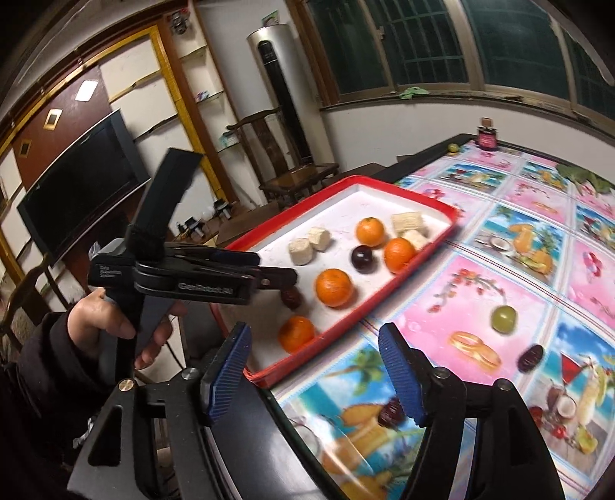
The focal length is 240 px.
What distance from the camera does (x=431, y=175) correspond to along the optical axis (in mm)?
412

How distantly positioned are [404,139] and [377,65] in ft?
2.12

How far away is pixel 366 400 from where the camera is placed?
0.512ft

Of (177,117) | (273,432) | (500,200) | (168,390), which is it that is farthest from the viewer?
(177,117)

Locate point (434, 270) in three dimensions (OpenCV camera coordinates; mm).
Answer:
(130, 6, 234)

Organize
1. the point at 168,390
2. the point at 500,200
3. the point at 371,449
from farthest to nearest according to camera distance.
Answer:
the point at 500,200, the point at 371,449, the point at 168,390

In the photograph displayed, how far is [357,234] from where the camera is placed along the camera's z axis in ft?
0.91

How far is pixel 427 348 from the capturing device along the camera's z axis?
17.3 cm

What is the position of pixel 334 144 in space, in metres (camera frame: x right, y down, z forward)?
(0.192, -1.121, 2.000)

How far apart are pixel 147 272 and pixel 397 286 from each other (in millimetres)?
215

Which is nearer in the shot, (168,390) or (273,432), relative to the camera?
(168,390)

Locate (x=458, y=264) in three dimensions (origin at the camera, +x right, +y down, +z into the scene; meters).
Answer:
(0.160, 0.000, 0.227)

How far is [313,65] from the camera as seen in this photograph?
59.28 inches

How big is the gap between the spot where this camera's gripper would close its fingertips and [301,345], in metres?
0.07

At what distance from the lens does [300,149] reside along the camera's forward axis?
1.74m

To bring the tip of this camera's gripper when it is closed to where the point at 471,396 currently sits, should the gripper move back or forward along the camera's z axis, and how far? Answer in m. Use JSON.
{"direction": "back", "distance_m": 0.067}

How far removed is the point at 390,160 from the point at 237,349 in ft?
6.09

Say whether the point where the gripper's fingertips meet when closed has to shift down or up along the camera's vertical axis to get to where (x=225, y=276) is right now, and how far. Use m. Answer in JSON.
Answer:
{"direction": "up", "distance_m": 0.029}

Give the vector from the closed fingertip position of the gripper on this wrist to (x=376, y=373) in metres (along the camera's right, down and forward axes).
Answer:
(0.049, 0.051, 0.043)

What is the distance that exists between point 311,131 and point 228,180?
81.8 cm

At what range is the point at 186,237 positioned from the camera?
5.511ft

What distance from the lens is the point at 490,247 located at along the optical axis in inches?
9.00

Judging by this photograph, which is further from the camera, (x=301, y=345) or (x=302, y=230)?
(x=302, y=230)

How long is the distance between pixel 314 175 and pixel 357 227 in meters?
1.33

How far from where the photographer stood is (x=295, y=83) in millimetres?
1467

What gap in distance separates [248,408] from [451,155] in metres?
0.63

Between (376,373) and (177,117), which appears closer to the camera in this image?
(376,373)
